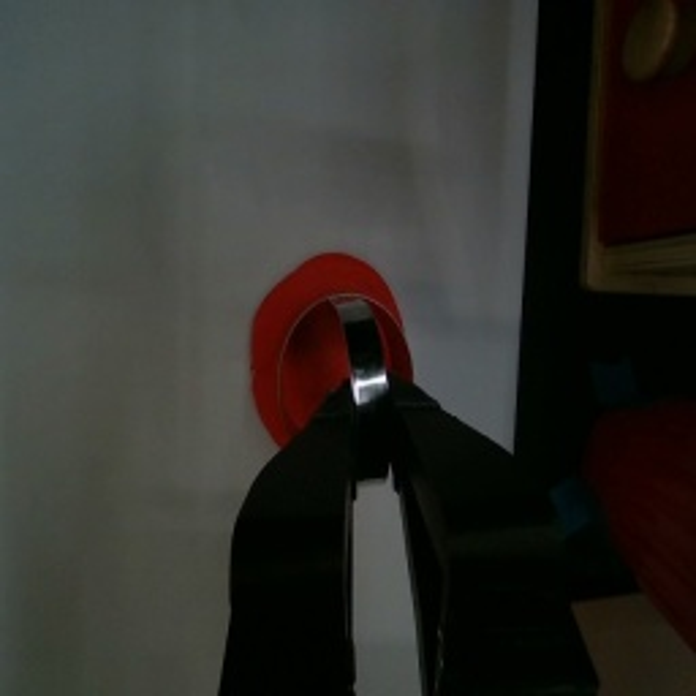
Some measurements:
Q: What depth does the camera see the spot at <417, 216> at (mm)?
A: The depth is 231 millimetres.
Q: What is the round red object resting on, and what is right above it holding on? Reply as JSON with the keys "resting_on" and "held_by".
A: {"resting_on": "white surface", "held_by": "black gripper"}
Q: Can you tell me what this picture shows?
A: A dim view from above shows black gripper jaws around a shiny metal strip at a red, rounded object on a pale surface, with a wooden-edged red box with a round knob off to the right.
